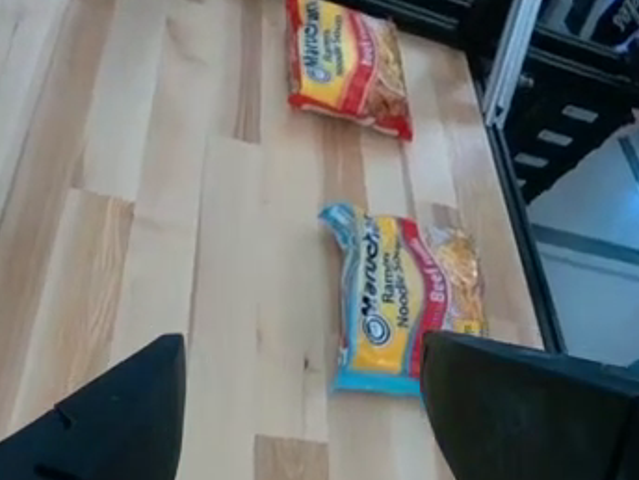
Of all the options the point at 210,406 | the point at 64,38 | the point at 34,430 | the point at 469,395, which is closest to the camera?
the point at 34,430

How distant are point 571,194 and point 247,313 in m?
2.467

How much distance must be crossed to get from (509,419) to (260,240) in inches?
13.77

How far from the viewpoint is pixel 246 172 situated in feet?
1.495

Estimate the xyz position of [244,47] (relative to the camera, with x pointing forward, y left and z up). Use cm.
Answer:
(54.3, 6.9, 17.3)

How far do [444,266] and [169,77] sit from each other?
0.855 feet

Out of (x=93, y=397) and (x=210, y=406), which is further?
(x=210, y=406)

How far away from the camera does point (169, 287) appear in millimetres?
370

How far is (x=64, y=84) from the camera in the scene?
42.8cm

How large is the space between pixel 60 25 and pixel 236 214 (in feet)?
0.704

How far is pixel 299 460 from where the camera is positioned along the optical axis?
1.127 ft

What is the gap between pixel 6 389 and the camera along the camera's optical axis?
0.961ft

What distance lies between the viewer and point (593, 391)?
0.069 metres

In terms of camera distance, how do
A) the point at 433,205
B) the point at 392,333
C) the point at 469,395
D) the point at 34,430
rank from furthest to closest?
1. the point at 433,205
2. the point at 392,333
3. the point at 469,395
4. the point at 34,430

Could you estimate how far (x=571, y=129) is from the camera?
83.2cm

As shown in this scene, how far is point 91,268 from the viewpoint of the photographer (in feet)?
1.161

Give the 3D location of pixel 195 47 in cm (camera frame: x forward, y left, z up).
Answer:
(51.5, 10.8, 16.6)

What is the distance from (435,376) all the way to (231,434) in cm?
25.5

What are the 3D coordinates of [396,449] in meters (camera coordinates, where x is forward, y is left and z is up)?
(0.376, -0.046, -0.129)

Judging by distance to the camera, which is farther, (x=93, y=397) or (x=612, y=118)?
(x=612, y=118)

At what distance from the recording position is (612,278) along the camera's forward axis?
2.371 metres

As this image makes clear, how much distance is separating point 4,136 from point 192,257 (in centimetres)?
14.9

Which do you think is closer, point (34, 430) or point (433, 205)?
point (34, 430)
